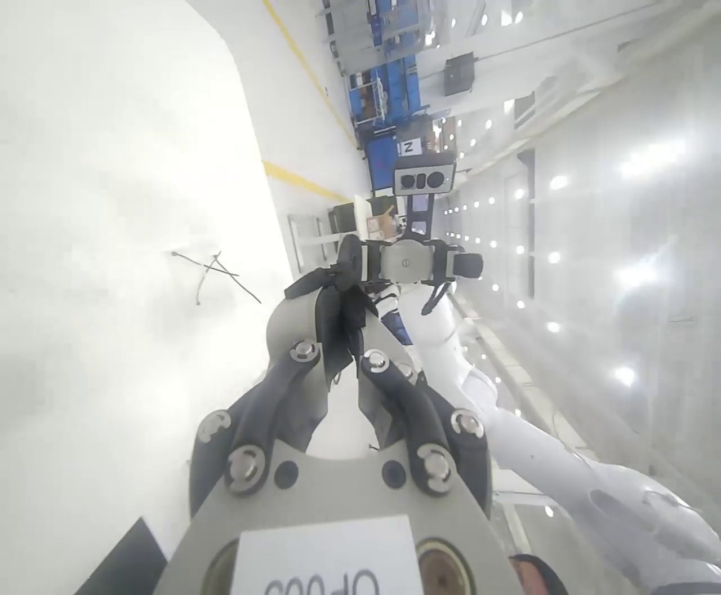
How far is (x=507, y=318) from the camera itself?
224.58 inches

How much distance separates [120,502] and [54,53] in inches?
16.14

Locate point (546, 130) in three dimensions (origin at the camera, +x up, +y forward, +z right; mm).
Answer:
(2992, 4563, 3630)

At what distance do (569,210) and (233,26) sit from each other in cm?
525.6

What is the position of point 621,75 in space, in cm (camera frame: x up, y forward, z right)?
(310.4, 354.3, 387.1)

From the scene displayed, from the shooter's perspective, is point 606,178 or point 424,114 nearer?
point 606,178

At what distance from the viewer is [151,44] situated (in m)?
0.316

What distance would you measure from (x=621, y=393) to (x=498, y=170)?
4.728 m

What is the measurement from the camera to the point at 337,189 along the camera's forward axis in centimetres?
347.1

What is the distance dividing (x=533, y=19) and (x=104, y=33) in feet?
21.486

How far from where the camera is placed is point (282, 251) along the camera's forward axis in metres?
0.594

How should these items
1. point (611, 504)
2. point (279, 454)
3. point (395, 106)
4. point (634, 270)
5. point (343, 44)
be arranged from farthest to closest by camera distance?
point (395, 106)
point (343, 44)
point (634, 270)
point (611, 504)
point (279, 454)

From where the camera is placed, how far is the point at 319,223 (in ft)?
8.738

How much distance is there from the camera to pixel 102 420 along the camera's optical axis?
229 mm

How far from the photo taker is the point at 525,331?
5.260 meters

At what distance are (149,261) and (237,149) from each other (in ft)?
0.973

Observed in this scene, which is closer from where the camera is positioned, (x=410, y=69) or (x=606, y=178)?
(x=606, y=178)

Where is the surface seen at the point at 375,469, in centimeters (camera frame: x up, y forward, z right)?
(-4.2, 6.1, 0.7)

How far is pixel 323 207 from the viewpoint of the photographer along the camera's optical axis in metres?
2.850

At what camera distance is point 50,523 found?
19.1 cm

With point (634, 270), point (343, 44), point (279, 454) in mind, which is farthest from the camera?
point (343, 44)

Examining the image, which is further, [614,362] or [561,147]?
[561,147]

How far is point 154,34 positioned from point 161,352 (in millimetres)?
404
